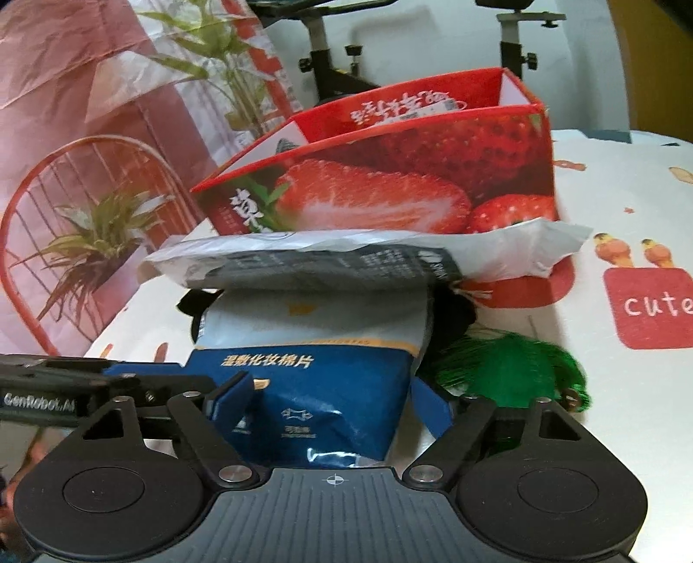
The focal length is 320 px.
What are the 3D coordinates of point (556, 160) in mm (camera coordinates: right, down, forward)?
(281, -177, 306)

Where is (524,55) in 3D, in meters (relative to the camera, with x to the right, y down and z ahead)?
(0.510, -0.659, 0.555)

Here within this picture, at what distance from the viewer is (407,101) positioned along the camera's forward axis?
13.09 inches

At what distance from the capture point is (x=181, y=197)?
1.916 feet

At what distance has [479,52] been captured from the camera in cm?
76.6

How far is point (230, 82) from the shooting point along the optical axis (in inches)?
24.82

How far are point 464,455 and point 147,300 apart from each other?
1.677 ft

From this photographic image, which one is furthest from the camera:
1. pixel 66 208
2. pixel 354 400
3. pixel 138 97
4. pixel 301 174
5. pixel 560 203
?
pixel 138 97

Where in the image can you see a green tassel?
[511,364]

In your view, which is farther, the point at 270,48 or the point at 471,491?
the point at 270,48

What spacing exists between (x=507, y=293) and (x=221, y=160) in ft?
2.192

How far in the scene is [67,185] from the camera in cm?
37.2

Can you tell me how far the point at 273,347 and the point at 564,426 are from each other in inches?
5.66

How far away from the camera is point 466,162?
169 mm

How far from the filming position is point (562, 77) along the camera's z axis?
68.6 cm

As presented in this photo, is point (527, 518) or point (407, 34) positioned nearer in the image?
point (527, 518)

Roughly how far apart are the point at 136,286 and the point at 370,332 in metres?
0.508

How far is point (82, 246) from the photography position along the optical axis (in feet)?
1.361

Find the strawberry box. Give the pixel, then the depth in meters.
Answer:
[390,190], 0.205 meters
